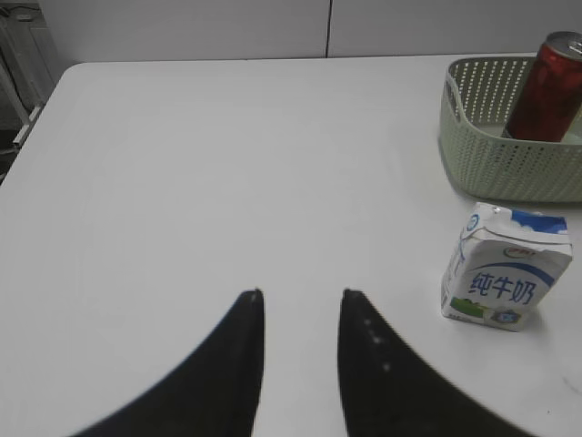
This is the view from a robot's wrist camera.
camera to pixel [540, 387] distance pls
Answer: I'd say 33.8 centimeters.
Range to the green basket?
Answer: Approximately 41.5 centimeters.
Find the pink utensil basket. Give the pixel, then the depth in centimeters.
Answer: I can't answer that: there isn't a pink utensil basket in the photo.
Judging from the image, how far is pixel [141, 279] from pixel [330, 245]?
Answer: It's about 17.1 centimeters.
